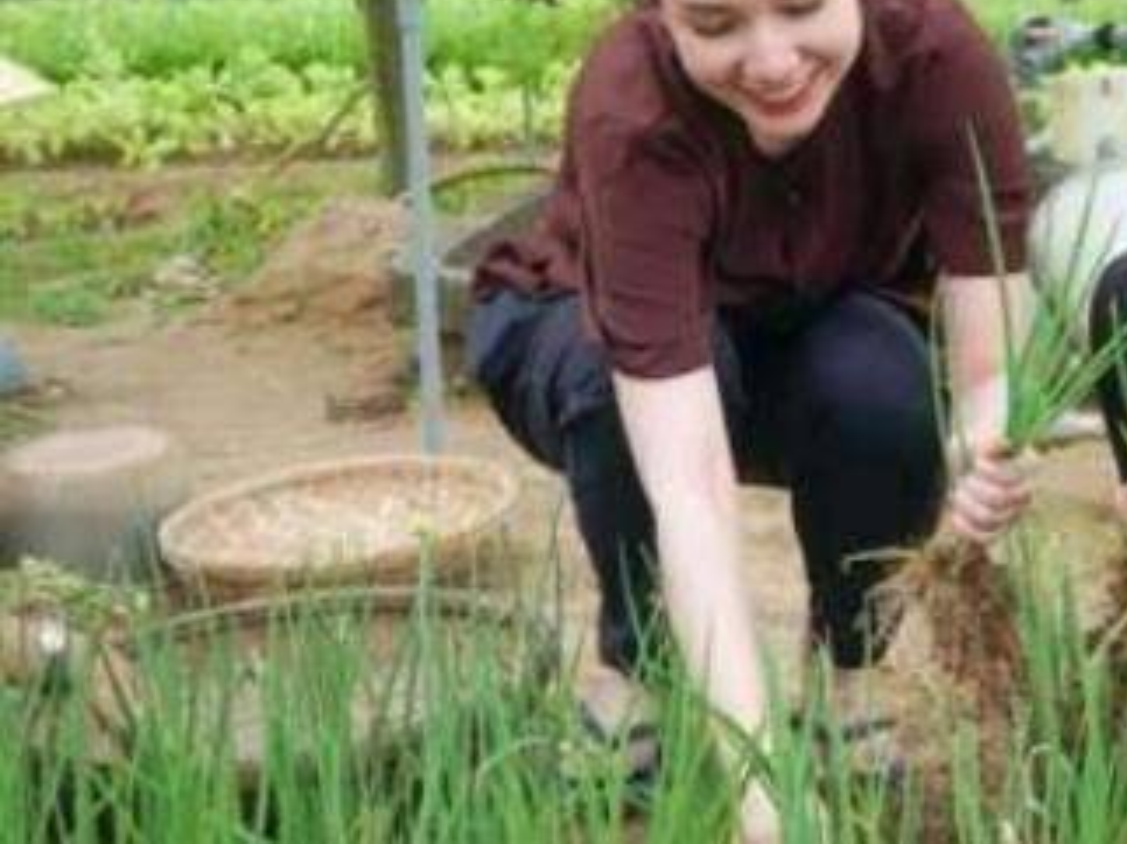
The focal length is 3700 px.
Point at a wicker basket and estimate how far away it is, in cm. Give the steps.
Location: (337, 523)
Edges: (162, 551), (516, 499)
Size in the image = sqrt((516 - 162)^2 + (551 - 499)^2) = 358 px
Physical size: about 41.2 cm
Distance = focal length * physical size / size in the image = 3700 * 41.2 / 358 = 425.8 cm
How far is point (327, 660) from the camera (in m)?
2.67
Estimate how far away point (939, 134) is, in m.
3.23
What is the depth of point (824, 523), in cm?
338.7
